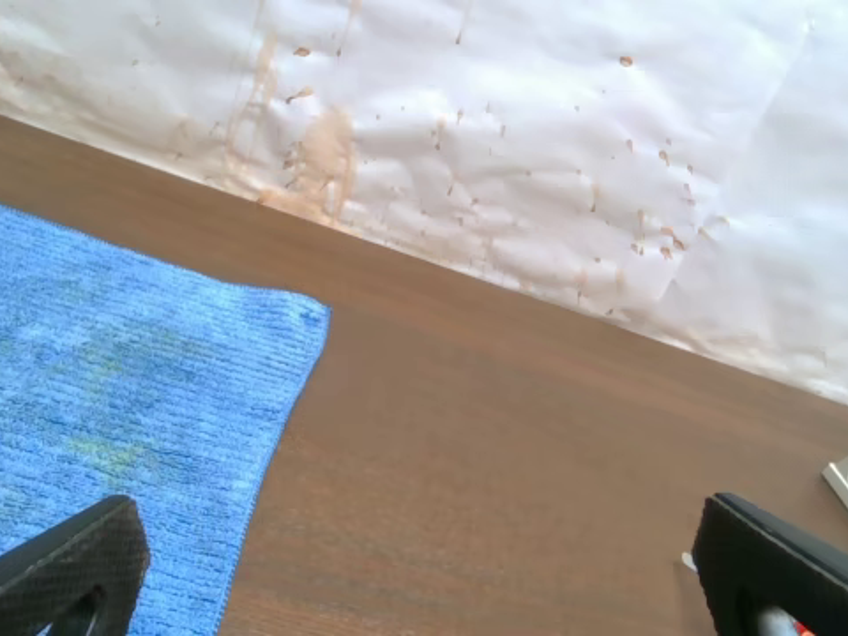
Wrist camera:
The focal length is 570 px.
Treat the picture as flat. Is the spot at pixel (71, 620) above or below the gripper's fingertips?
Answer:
below
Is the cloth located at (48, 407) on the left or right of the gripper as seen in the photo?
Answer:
left
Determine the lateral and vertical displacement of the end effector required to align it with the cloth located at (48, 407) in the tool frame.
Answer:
198 mm to the left; 99 mm down
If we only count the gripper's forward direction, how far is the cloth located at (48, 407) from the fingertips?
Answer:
about 162 mm
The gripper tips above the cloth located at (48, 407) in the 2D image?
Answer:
no
